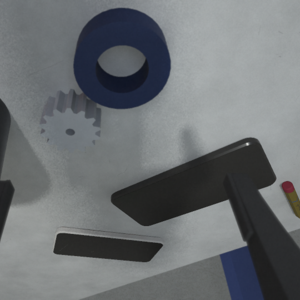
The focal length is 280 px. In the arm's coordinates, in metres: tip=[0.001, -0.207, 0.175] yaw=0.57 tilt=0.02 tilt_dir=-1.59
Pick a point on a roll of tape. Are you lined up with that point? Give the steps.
Roll of tape: pixel (116, 34)
Where the gripper would land: (116, 49)
Offset right in the picture ≈ 0.001 m
Offset up in the picture ≈ 0.018 m
Picture right, in the arm's axes = (cos(yaw), sin(yaw)) = (cos(0.57), sin(0.57)) = (0.842, 0.540)
Picture up, in the arm's axes = (-sin(yaw), cos(yaw)) = (-0.540, 0.842)
Move = offset right · picture right + offset up · picture up = 0.001 · (0.842, 0.540) + 0.018 · (-0.540, 0.842) = (-0.009, 0.016) m
Goal = tip + move = (0.001, -0.207) + (-0.009, 0.016) = (-0.008, -0.191) m
Length of the move = √((-0.009)² + 0.016²) = 0.018 m
Lined up (within 0.02 m)? 0.018 < 0.02, so yes
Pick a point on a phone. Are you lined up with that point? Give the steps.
Phone: pixel (194, 183)
Where the gripper would land: (116, 49)
Offset right in the picture ≈ 0.073 m
Offset up in the picture ≈ -0.135 m
Picture right, in the arm's axes = (cos(yaw), sin(yaw)) = (cos(0.57), sin(0.57)) = (0.842, 0.540)
Picture up, in the arm's axes = (-sin(yaw), cos(yaw)) = (-0.540, 0.842)
Move = offset right · picture right + offset up · picture up = 0.073 · (0.842, 0.540) + (-0.135) · (-0.540, 0.842) = (0.134, -0.074) m
Goal = tip + move = (0.001, -0.207) + (0.134, -0.074) = (0.135, -0.281) m
Length of the move = √(0.134² + (-0.074)²) = 0.153 m
Lined up (within 0.02 m)? 0.153 ≥ 0.02, so no
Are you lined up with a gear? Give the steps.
Gear: pixel (70, 118)
Where the gripper would land: (116, 49)
Offset right in the picture ≈ -0.032 m
Offset up in the picture ≈ -0.037 m
Picture right, in the arm's axes = (cos(yaw), sin(yaw)) = (cos(0.57), sin(0.57)) = (0.842, 0.540)
Picture up, in the arm's axes = (-sin(yaw), cos(yaw)) = (-0.540, 0.842)
Move = offset right · picture right + offset up · picture up = -0.032 · (0.842, 0.540) + (-0.037) · (-0.540, 0.842) = (-0.007, -0.048) m
Goal = tip + move = (0.001, -0.207) + (-0.007, -0.048) = (-0.006, -0.255) m
Length of the move = √((-0.007)² + (-0.048)²) = 0.049 m
Lined up (within 0.02 m)? 0.049 ≥ 0.02, so no
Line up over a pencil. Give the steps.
Pencil: pixel (293, 199)
Where the gripper would land: (116, 49)
Offset right in the picture ≈ 0.181 m
Offset up in the picture ≈ -0.165 m
Picture right, in the arm's axes = (cos(yaw), sin(yaw)) = (cos(0.57), sin(0.57)) = (0.842, 0.540)
Picture up, in the arm's axes = (-sin(yaw), cos(yaw)) = (-0.540, 0.842)
Move = offset right · picture right + offset up · picture up = 0.181 · (0.842, 0.540) + (-0.165) · (-0.540, 0.842) = (0.242, -0.041) m
Goal = tip + move = (0.001, -0.207) + (0.242, -0.041) = (0.243, -0.248) m
Length of the move = √(0.242² + (-0.041)²) = 0.245 m
Already lined up (within 0.02 m)? 0.245 ≥ 0.02, so no
